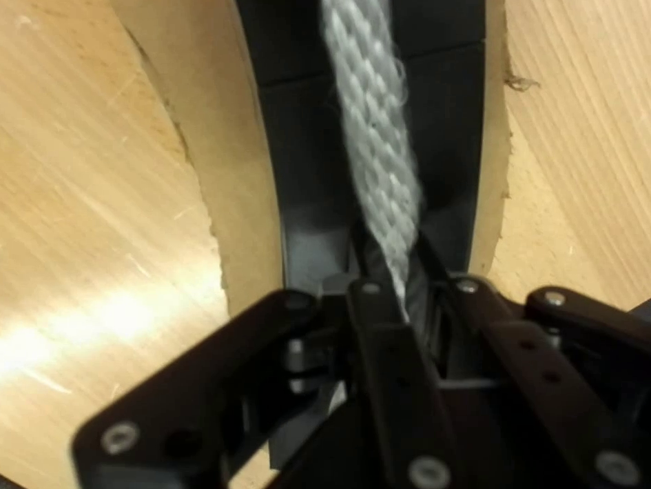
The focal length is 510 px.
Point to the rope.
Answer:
(373, 114)

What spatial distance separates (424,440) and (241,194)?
115 mm

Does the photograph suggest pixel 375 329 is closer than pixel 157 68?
Yes

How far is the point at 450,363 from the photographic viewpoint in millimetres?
124

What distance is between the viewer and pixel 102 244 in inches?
8.93

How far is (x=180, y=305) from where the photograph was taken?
0.25 metres

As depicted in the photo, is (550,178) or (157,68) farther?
(550,178)

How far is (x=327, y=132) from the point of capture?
144 mm

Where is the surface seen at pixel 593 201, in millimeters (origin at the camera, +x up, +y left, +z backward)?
(22, -132, -253)

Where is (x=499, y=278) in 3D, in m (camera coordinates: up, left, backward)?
(-0.018, -0.091, -0.266)

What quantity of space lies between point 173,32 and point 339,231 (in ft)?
0.25

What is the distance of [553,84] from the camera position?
223mm

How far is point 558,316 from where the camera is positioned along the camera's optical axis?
0.381 ft

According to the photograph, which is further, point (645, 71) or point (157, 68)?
point (645, 71)

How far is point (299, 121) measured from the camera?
5.57 inches

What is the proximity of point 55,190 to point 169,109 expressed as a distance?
88mm

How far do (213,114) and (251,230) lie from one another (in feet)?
0.14

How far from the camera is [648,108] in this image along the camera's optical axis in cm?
23.5
